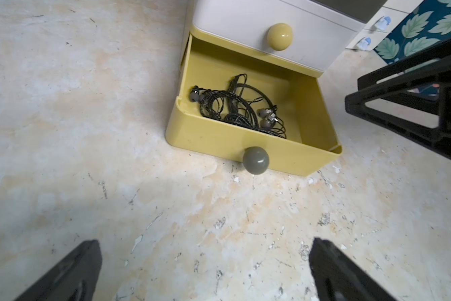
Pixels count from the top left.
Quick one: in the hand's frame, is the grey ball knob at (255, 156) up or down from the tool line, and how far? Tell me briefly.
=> You'd move 4.8 cm down.
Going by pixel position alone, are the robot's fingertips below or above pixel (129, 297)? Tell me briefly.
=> The robot's fingertips appear above pixel (129, 297) in the photo.
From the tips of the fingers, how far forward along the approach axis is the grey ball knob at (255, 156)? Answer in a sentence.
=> To be level with the grey ball knob at (255, 156), the gripper must still advance 13.5 cm.
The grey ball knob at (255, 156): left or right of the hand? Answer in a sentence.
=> Relative to the gripper, the grey ball knob at (255, 156) is on the right.
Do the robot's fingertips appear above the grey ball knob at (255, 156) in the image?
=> No.
